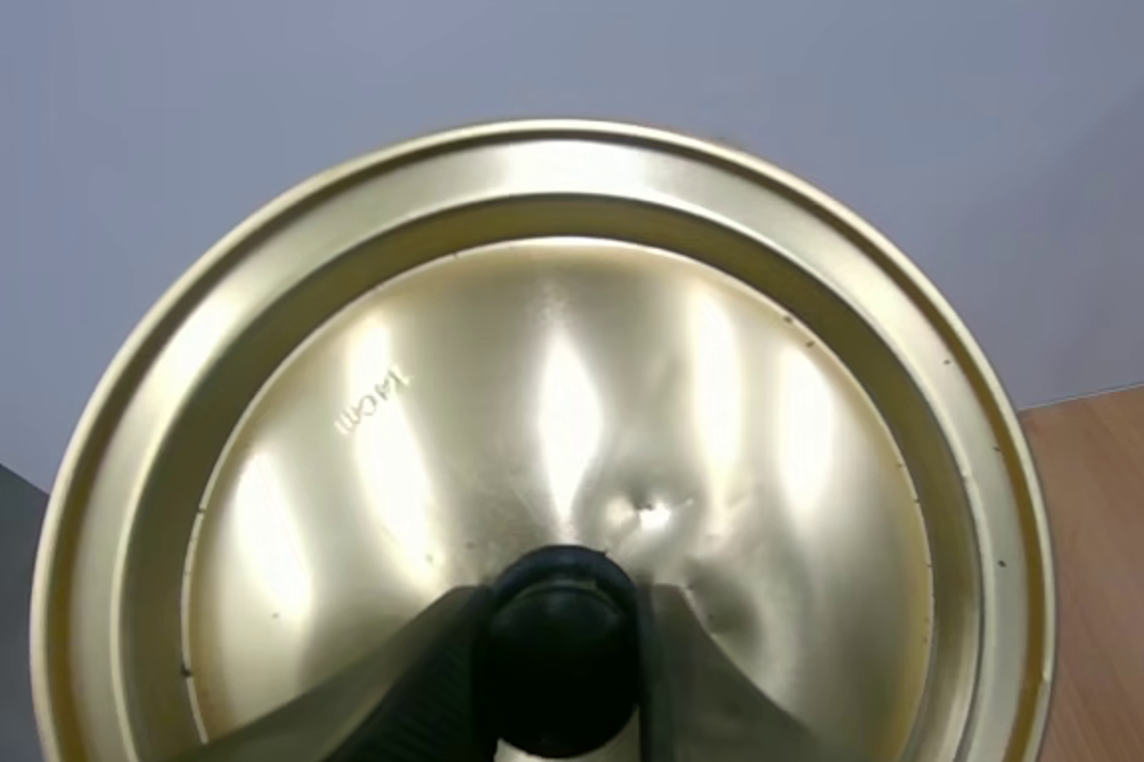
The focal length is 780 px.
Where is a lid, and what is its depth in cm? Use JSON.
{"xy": [498, 343], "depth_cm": 14.3}
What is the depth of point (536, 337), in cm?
14.4
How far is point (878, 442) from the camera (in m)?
0.14
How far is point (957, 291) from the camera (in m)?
0.47
